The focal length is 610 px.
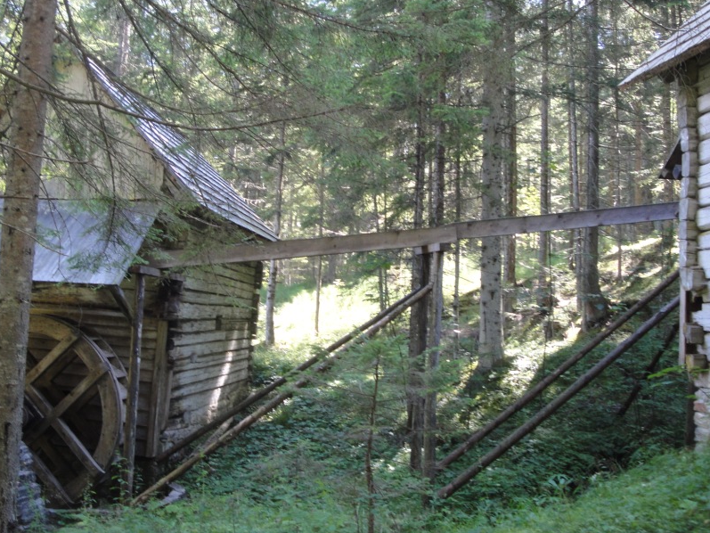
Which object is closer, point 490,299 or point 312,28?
point 312,28

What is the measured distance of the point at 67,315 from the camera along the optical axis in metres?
9.23

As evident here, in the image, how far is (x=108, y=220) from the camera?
579cm

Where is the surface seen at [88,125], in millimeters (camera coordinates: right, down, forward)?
(-2458, -1303, 5522)

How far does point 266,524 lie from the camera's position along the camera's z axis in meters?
5.41

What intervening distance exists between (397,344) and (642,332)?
173 inches

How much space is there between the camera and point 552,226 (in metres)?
6.91

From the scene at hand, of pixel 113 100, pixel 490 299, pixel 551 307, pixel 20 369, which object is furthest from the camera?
pixel 551 307

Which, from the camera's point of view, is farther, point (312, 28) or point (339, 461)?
point (312, 28)

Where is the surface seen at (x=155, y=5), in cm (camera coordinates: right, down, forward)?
(-189, -247, 568)

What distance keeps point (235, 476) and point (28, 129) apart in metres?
5.86

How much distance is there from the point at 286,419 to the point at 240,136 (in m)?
6.82

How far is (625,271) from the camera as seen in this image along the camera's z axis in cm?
1850

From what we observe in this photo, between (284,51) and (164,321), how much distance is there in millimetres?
4787

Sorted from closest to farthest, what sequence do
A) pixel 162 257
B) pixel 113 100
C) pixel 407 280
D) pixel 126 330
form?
pixel 113 100
pixel 162 257
pixel 126 330
pixel 407 280

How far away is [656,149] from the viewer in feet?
67.9

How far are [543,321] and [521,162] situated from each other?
10686 millimetres

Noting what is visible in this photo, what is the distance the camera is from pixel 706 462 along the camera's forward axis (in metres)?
5.25

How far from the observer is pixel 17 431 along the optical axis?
16.0ft

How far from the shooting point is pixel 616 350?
24.5 feet

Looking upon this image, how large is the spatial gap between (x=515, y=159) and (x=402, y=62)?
10.7 feet

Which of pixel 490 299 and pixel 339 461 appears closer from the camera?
pixel 339 461

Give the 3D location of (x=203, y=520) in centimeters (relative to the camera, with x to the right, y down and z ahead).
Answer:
(-144, 241, 580)
